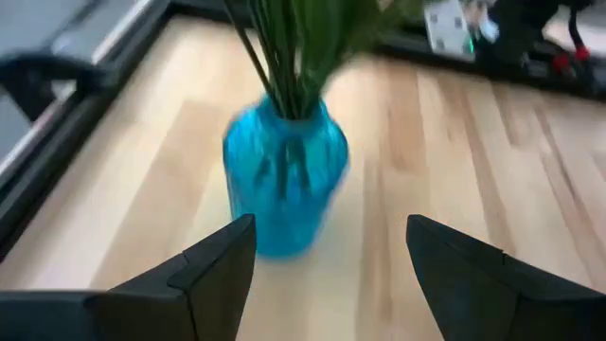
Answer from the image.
[request] Find the real distance, not the image one, between the spot at pixel (176, 66) and the spot at pixel (536, 102). Answer in mm.
[reply] 380 mm
[request] What's the camera depth reading for the spot at pixel (47, 301) in mm?
[reply] 35 mm
[request] Length of the straight line joining the spot at pixel (384, 260) and the spot at pixel (233, 286) in mm?
[reply] 153 mm
[request] For this image, determine the depth of the spot at pixel (329, 157). Answer in mm.
[reply] 142 mm
[request] In this picture, how far from the camera is the spot at pixel (536, 102) in mm?
[reply] 336 mm
[request] The spot at pixel (384, 260) is how far from the camera in mm?
[reply] 212 mm
[request] Compute the depth of the spot at pixel (233, 286) in camera coordinates. Answer in mm.
[reply] 81 mm
[request] For the spot at pixel (176, 66) and the spot at pixel (518, 68), whose distance to the camera is larger?
[reply] the spot at pixel (518, 68)
